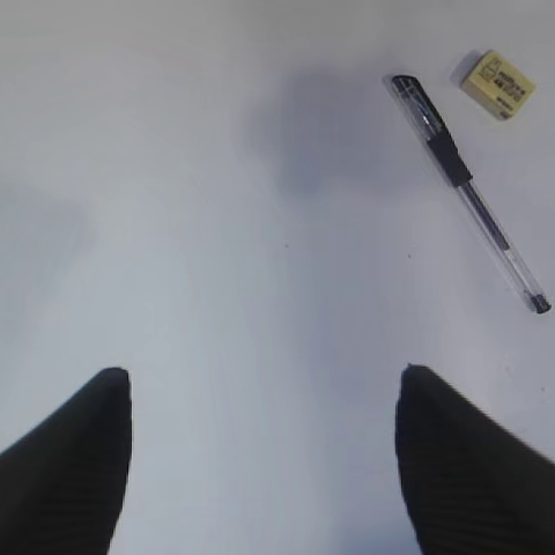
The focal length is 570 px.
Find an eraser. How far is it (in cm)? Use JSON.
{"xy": [497, 84], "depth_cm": 30.5}
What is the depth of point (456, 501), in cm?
9.0
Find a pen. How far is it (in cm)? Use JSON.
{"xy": [468, 191], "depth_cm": 31.3}
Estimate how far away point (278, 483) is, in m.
0.30
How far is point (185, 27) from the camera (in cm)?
30.4
